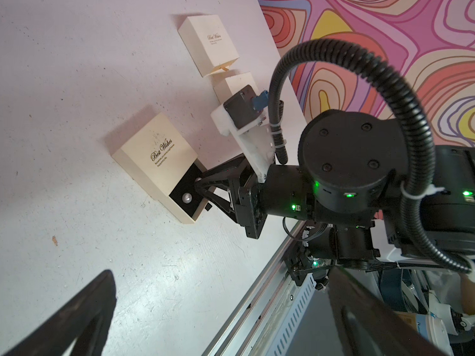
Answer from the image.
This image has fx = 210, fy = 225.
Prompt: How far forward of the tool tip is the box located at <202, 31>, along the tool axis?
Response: 38.0 cm

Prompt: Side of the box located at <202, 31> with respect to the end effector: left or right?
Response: left

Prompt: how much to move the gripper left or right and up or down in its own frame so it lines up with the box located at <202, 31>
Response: 3.0 cm to the left, 10.9 cm up

